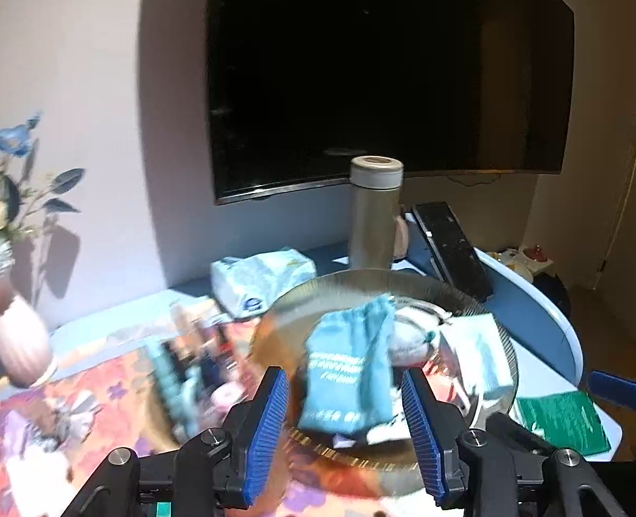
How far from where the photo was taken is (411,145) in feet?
1.611

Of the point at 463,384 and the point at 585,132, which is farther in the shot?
the point at 585,132

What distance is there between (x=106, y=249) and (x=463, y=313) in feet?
1.707

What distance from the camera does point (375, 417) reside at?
8.54 inches

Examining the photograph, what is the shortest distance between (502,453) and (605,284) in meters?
2.655

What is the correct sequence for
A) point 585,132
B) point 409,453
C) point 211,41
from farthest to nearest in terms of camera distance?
point 585,132 > point 211,41 > point 409,453

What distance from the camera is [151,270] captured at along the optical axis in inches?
19.10

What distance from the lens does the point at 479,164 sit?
1.925 ft

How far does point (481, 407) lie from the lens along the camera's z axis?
244mm

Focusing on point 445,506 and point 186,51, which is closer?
point 445,506

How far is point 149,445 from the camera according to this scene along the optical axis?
0.257m

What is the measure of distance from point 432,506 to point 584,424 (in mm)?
219

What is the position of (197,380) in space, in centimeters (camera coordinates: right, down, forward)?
(-7.6, 7.4, 18.3)

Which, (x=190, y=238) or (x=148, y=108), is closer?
(x=148, y=108)

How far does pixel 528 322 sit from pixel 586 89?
53.67 inches

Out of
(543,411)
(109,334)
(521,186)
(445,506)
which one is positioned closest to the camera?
(445,506)

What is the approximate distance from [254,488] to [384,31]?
50.8 centimetres

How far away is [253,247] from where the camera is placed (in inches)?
22.17

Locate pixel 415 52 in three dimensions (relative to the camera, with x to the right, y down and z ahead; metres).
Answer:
(0.142, -0.325, 0.415)

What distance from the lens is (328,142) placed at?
0.425m

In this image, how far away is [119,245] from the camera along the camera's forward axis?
0.440m

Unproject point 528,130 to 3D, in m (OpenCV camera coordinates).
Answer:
(0.496, -0.325, 0.622)

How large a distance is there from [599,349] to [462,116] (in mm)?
1814
